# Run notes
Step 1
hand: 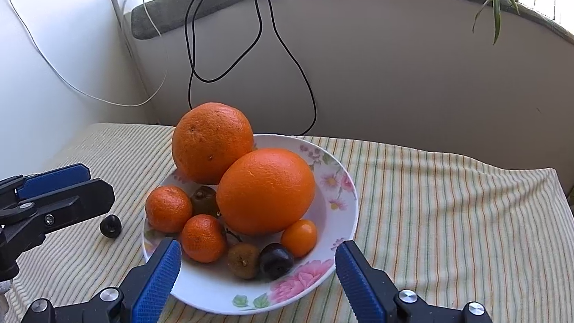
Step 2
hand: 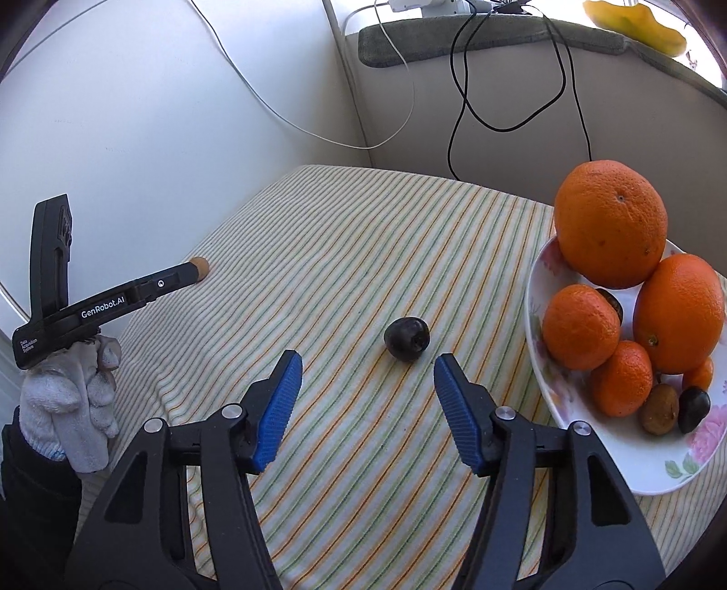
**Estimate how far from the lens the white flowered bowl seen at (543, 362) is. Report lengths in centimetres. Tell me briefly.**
Roughly 9.9 cm.

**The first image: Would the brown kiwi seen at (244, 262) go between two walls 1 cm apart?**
No.

